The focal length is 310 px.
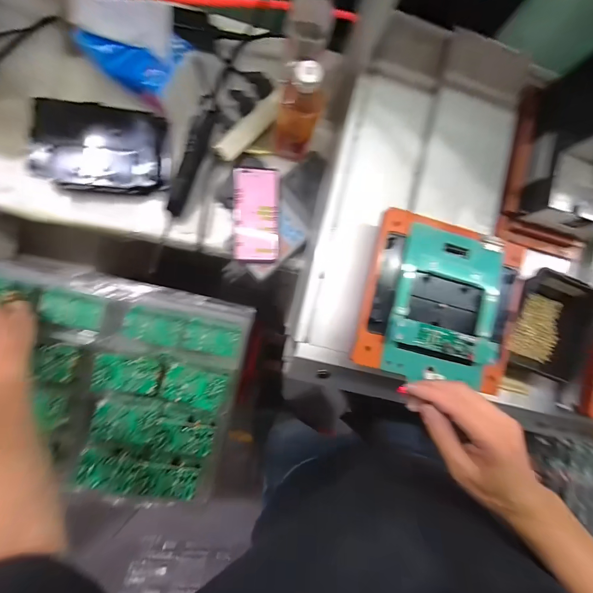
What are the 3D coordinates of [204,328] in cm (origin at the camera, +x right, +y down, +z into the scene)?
(-17.0, 5.9, 56.9)

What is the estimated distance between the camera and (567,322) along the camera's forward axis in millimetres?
451

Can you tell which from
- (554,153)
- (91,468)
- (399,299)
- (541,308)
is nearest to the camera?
(399,299)

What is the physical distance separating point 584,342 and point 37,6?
0.977 metres

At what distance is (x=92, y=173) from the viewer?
54.0 centimetres

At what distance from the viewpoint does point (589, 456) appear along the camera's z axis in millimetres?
768

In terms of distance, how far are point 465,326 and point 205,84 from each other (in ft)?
1.850

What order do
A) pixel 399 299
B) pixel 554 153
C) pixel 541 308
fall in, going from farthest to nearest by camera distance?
1. pixel 541 308
2. pixel 554 153
3. pixel 399 299

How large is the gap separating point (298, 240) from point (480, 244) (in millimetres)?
282

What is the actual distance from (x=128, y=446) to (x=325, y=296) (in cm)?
42.8

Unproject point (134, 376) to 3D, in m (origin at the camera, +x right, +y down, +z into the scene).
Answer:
(-0.275, 0.136, 0.523)

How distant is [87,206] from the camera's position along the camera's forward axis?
53.1 cm

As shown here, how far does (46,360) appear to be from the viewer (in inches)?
19.36

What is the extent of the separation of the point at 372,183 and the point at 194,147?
297 mm

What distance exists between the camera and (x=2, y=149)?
516 mm

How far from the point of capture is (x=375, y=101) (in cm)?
44.8

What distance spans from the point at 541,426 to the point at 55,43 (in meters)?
1.027

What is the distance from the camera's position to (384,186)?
441 mm

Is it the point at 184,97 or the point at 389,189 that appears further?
the point at 184,97

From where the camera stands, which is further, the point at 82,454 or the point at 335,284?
the point at 82,454

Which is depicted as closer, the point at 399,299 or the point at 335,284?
the point at 399,299

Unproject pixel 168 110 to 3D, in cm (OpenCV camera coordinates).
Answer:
(-21.0, -30.5, 50.3)

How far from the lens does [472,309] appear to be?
0.397 m
